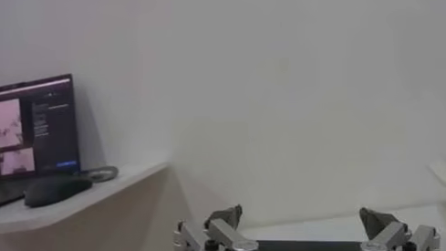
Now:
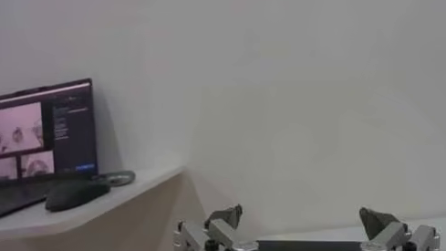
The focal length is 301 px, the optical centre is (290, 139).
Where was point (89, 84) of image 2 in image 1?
[70, 80]
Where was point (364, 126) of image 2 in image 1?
[345, 119]
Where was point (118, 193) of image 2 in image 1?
[100, 188]
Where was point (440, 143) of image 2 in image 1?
[418, 135]
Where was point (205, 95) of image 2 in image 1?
[188, 90]
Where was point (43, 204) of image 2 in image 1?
[22, 201]
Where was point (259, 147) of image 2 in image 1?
[243, 141]
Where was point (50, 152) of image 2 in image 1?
[30, 150]
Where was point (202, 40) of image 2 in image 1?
[184, 35]
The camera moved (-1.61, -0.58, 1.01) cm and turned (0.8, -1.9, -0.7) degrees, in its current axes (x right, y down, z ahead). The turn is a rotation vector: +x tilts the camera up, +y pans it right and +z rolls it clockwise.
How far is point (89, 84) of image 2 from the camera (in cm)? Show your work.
Match in image 1: (70, 80)
Lens distortion: small
Without the rotation = (70, 80) rotated by (-0.8, 1.9, 0.7) degrees = (86, 83)
Parallax in x = 86 − 89 = -3 px, too small to triangulate
Estimated depth ≈ 77.1 cm
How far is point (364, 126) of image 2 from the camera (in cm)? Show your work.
Match in image 1: (345, 119)
Lens distortion: small
Without the rotation = (345, 119) rotated by (-0.8, 1.9, 0.7) degrees = (356, 124)
Parallax in x = 356 − 364 = -8 px, too small to triangulate
Estimated depth ≈ 68.9 cm
